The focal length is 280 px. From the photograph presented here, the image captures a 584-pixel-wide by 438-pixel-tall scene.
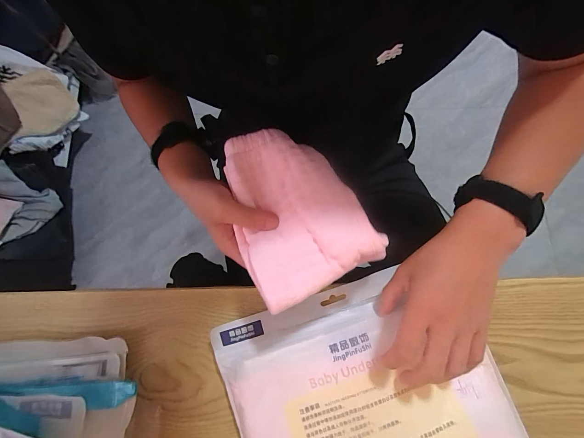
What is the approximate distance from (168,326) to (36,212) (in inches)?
36.92

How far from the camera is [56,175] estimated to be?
1023mm

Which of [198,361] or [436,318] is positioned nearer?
[436,318]

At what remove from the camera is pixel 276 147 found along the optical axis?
295mm

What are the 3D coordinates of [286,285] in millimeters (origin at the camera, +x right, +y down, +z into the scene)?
(-5, 62, 262)

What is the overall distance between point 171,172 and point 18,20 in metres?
1.232

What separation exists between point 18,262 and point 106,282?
0.825ft

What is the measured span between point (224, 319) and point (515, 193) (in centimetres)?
32.3

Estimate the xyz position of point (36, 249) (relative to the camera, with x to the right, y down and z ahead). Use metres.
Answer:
(-0.825, 0.097, 0.912)

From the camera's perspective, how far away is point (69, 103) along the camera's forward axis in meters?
1.052

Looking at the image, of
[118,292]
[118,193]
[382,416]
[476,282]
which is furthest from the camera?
[118,193]

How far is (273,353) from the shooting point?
311mm

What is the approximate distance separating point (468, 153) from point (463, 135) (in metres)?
0.084

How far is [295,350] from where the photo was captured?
1.021 feet

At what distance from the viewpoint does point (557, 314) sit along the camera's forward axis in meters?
0.333

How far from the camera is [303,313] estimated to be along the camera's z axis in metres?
0.332

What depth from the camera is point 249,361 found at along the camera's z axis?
30.9 centimetres

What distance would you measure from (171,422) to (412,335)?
277mm

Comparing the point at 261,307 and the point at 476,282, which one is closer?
the point at 476,282

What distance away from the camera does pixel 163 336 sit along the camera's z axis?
339 millimetres

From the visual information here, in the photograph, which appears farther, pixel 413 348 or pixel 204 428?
pixel 204 428

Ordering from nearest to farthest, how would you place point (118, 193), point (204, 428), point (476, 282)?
point (476, 282), point (204, 428), point (118, 193)

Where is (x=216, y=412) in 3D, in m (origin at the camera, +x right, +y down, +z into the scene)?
(-0.084, 0.218, 0.318)
